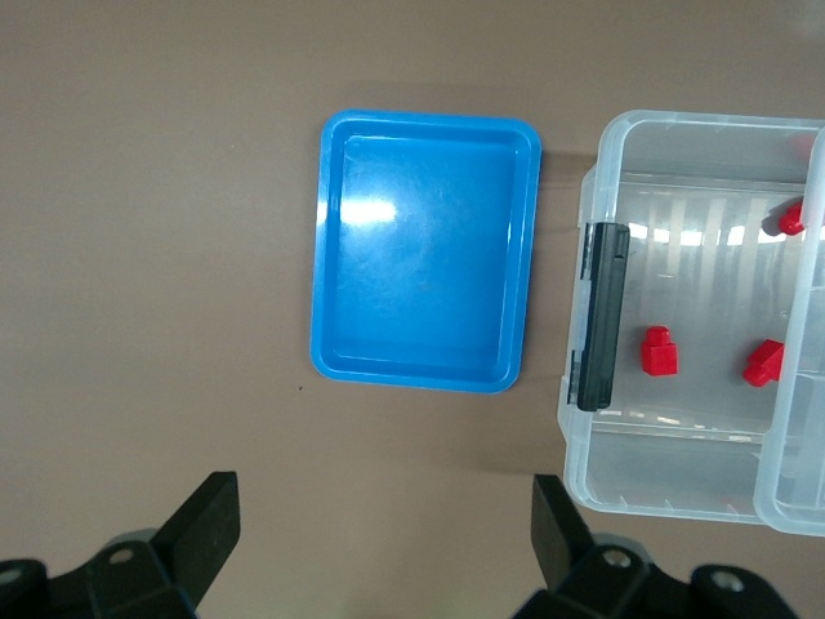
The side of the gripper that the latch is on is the right.
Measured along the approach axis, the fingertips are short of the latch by 0.304 m.
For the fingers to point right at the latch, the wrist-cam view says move up.
